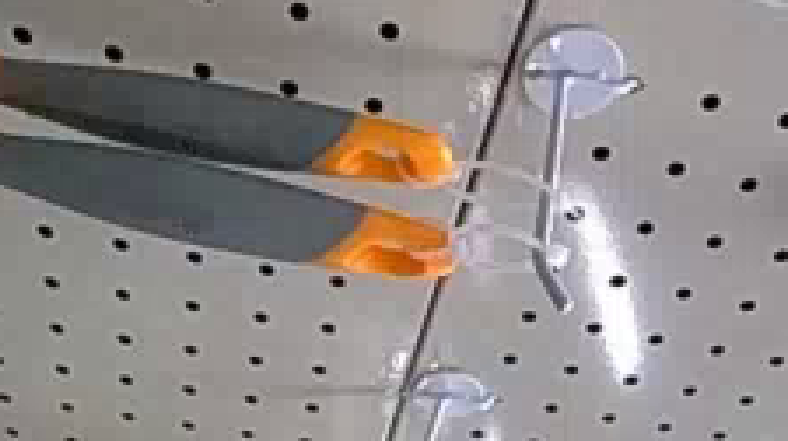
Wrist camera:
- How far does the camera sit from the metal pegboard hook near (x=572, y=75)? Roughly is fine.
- about 25 centimetres
